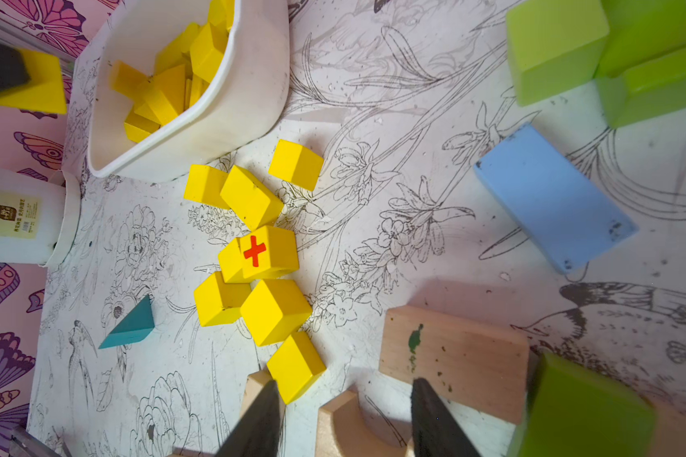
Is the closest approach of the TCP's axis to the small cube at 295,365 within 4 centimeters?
Nope.
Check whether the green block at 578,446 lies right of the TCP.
Yep.
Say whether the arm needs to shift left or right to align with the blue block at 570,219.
Pretty sure it's right.
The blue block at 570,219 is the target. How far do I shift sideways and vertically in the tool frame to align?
Go 9.3 centimeters to the right and 4.3 centimeters up.
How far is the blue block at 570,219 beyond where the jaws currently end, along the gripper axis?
I'd say 4.4 centimeters.
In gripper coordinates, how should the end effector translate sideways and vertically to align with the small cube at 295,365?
The sideways and vertical offset from the gripper's axis to the small cube at 295,365 is 3.3 centimeters to the left and 6.2 centimeters down.
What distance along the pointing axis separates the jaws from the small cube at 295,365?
6.4 centimeters.
